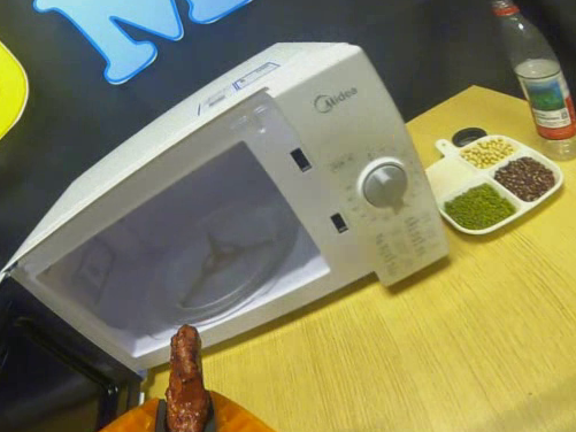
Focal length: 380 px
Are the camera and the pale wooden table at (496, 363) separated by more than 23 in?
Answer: No
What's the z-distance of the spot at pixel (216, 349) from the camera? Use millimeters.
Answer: 402
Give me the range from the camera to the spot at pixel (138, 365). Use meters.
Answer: 0.384
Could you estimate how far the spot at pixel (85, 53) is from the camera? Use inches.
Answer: 22.9
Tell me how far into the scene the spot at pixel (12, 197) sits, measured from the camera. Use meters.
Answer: 0.658
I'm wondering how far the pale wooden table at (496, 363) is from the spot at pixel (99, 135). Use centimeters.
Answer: 74.3
